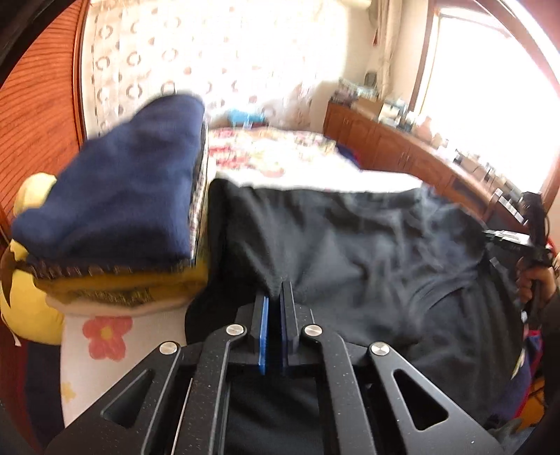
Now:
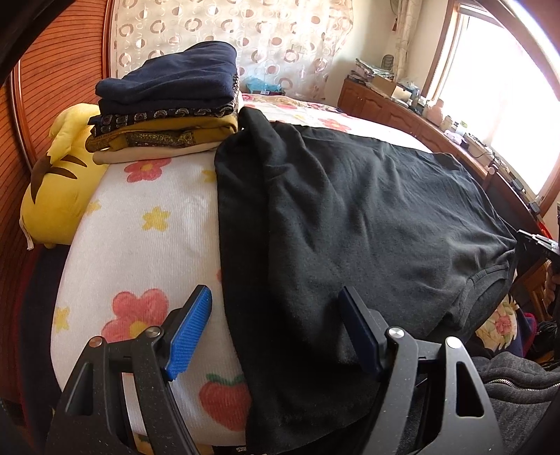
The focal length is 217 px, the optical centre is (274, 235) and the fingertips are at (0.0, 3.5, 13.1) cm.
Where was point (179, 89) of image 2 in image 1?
[107, 243]
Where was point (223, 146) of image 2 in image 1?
[194, 300]
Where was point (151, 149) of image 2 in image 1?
[104, 306]
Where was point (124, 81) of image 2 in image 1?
[42, 214]
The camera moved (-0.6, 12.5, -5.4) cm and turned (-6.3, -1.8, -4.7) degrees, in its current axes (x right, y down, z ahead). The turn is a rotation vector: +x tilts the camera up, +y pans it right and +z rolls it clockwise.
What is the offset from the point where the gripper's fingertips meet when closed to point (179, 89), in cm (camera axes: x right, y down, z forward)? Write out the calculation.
In image 1: (107, 243)
Lens distortion: too large to triangulate
Estimated depth ~ 15.7 cm
Right of the camera ~ -9.0 cm
Down from the camera ~ -13.9 cm
Offset = (right, down, depth) - fingertips = (-9.0, -13.9, 15.7) - (0.0, 3.5, 13.1) = (-9.0, -17.4, 2.6) cm
Would closing now pinch that exact spot? no
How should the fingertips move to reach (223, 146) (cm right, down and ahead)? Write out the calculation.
In image 1: (194, 300)
Lens distortion: too large to triangulate
Estimated depth ~ 20.8 cm
Right of the camera ~ -5.3 cm
Down from the camera ~ -9.3 cm
Offset = (right, down, depth) - fingertips = (-5.3, -9.3, 20.8) - (0.0, 3.5, 13.1) = (-5.3, -12.8, 7.7) cm
Would closing now pinch that exact spot? no
